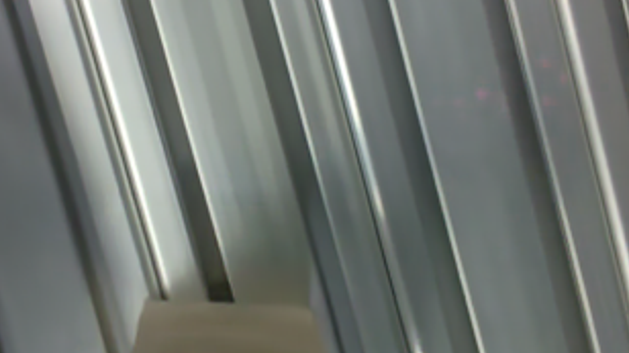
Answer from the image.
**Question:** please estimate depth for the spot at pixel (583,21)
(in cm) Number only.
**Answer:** 32.8

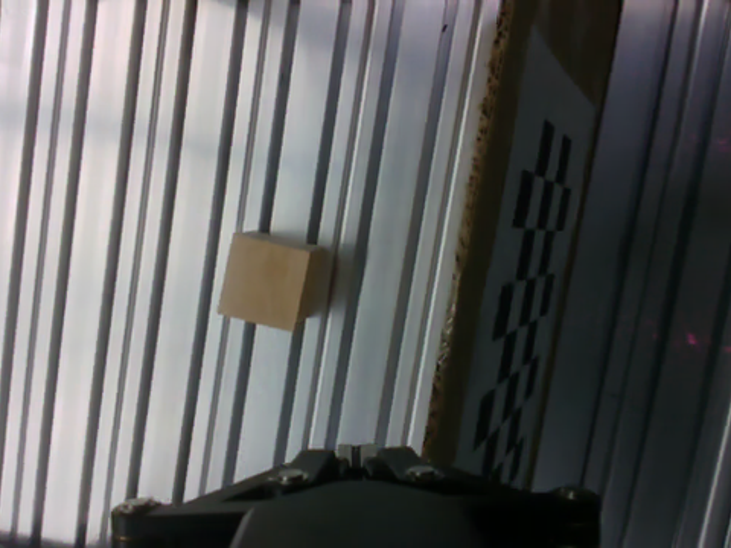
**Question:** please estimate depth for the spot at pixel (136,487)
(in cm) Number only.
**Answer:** 58.4

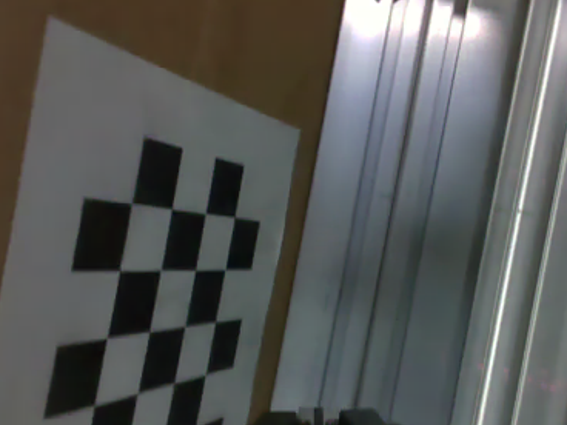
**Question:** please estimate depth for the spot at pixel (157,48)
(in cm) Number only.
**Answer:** 29.5

